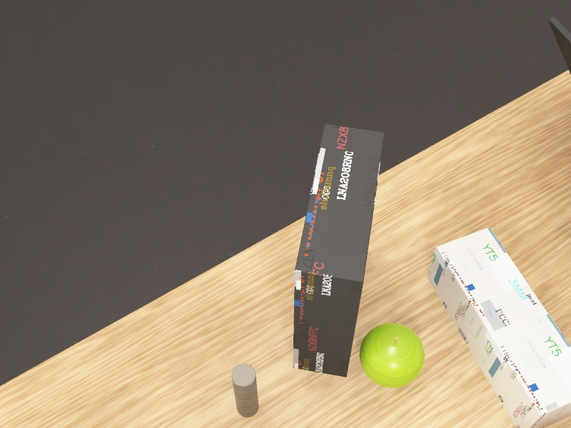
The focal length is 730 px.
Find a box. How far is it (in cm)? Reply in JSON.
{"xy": [335, 249], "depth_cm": 62.4}
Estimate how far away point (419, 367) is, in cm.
74.2
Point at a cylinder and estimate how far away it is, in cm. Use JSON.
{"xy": [245, 389], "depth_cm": 69.1}
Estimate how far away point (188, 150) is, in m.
1.85
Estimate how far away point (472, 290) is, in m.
0.76
